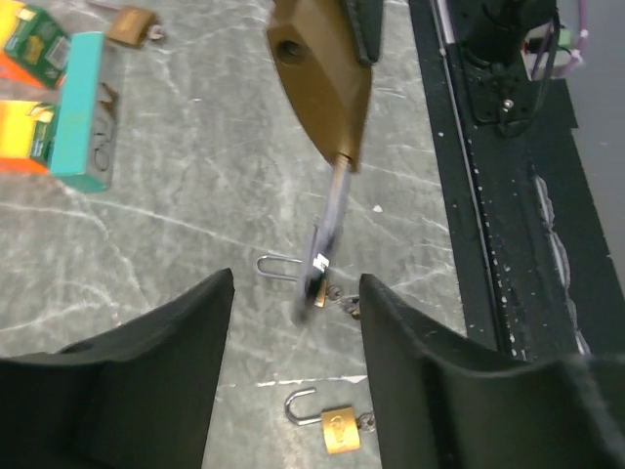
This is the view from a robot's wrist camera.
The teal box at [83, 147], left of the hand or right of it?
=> Left.
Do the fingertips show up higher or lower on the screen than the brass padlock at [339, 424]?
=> Higher.
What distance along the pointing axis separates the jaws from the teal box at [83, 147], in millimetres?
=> 254 mm.
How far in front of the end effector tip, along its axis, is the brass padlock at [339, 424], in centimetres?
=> 1.0 cm.
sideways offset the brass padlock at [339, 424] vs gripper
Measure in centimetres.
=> Right: 3.2 cm.
